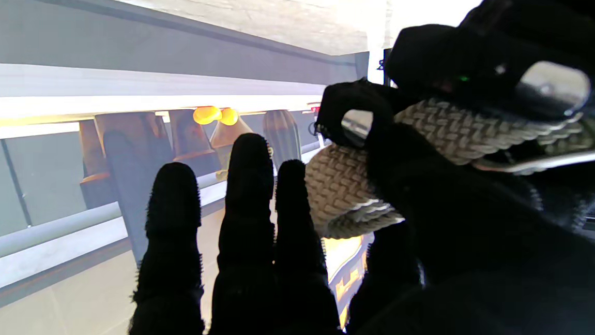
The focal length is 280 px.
I need to know which is nearer the camera, the spot at 37,62 or the spot at 270,15. Tell me briefly.
The spot at 37,62, I think.

Along the viewing direction, how far away is the spot at 263,98? I need it in centimeters. Tell me briefly.
It's 58.4 centimeters away.

Which one is closer to the lens, the spot at 134,30 or the spot at 351,200, in this image? Tell me briefly.
The spot at 351,200.

